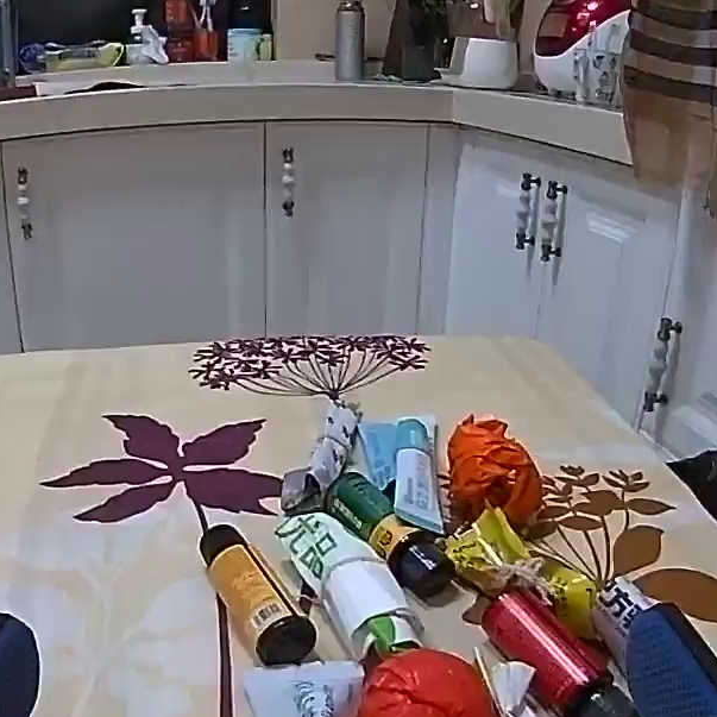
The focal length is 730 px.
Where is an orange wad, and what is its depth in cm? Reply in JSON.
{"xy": [494, 465], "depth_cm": 33.0}
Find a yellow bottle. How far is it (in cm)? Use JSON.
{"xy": [256, 590], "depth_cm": 26.8}
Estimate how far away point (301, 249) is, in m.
1.259
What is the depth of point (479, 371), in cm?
49.5
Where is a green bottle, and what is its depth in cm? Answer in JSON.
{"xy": [387, 530], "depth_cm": 30.5}
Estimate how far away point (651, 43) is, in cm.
62.6
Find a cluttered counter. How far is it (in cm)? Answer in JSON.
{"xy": [42, 108], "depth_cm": 100.0}
